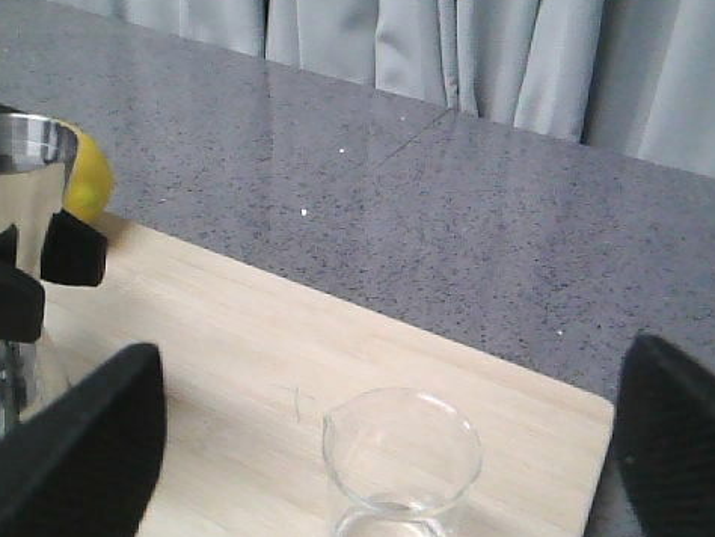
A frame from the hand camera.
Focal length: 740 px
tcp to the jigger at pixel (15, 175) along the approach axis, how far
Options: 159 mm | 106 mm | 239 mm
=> 106 mm
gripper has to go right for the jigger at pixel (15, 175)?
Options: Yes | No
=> No
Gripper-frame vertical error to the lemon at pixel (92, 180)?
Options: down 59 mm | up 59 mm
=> down 59 mm
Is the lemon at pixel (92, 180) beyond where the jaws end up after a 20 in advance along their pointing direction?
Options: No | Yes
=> No
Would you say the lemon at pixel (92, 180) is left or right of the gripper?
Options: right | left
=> left
